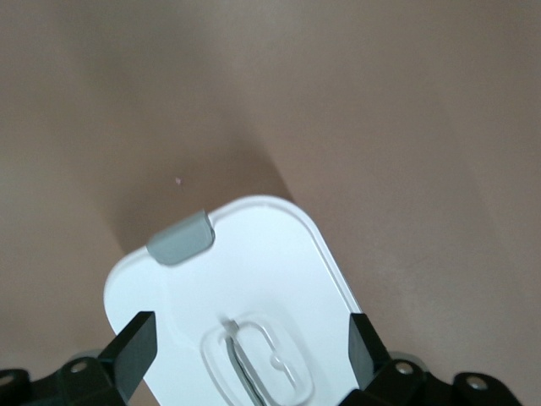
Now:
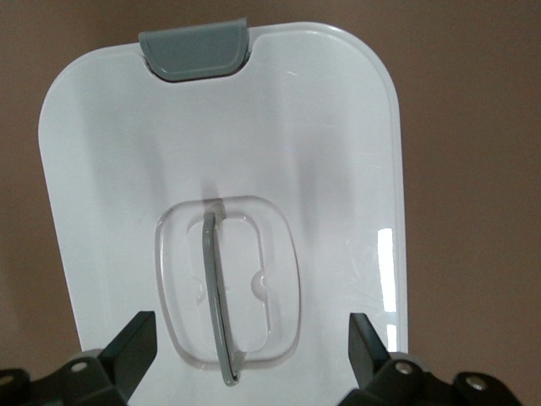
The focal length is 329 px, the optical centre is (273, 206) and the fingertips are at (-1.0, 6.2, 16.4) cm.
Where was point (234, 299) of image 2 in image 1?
[264, 375]
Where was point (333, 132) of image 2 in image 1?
[284, 262]
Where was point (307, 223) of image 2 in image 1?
[290, 316]
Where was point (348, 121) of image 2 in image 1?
[291, 251]
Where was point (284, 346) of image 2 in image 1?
[307, 392]
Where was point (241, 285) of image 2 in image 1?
[264, 365]
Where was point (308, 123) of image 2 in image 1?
[266, 260]
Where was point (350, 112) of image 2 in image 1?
[290, 246]
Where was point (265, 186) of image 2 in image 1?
[255, 303]
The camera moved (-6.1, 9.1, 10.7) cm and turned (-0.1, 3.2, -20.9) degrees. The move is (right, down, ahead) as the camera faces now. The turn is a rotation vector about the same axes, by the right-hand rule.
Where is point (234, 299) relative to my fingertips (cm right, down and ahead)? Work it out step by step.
In image 1: (264, 375)
Lens distortion: small
With the camera's turn undone = (264, 375) rotated by (0.1, -3.2, 20.9) degrees = (186, 358)
Shift in y = 358 − 299 = 59 px
Pixels from centre = 358 − 206 = 152 px
Depth = (focal length × move down − pixels from centre × move ahead) / shift = (329 × 9.1 − 152 × 10.7) / 59 = (2993.9 − 1626.4) / 59 = 1367.5 / 59 = 23.2 cm
Right of the camera = (x − centre x) × depth / focal length = (234 − 273) × 23.2 / 329 = -2.8 cm
Down from the camera = (y − centre y) × depth / focal length = (299 − 206) × 23.2 / 329 = 6.6 cm
Offset = (right, down, depth) − fingertips = (-2.8, 6.6, 23.2) − (-1.0, 6.2, 16.4) = (-1.8, 0.4, 6.8) cm
Would the fingertips close on that exact spot? no
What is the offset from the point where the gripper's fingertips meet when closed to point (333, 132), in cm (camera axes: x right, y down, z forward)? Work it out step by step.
In image 1: (284, 262)
Lens distortion: small
With the camera's turn undone = (284, 262) rotated by (0.1, -3.2, 20.9) degrees = (245, 258)
Shift in y = 258 − 132 = 126 px
Pixels from centre = 258 − 206 = 52 px
Depth = (focal length × move down − pixels from centre × move ahead) / shift = (329 × 9.1 − 52 × 10.7) / 126 = (2993.9 − 556.4) / 126 = 2437.5 / 126 = 19.3 cm
Right of the camera = (x − centre x) × depth / focal length = (333 − 273) × 19.3 / 329 = 3.5 cm
Down from the camera = (y − centre y) × depth / focal length = (132 − 206) × 19.3 / 329 = -4.3 cm
Offset = (right, down, depth) − fingertips = (3.5, -4.3, 19.3) − (-1.0, 6.2, 16.4) = (4.5, -10.5, 2.9) cm
Would the fingertips close on that exact spot? no
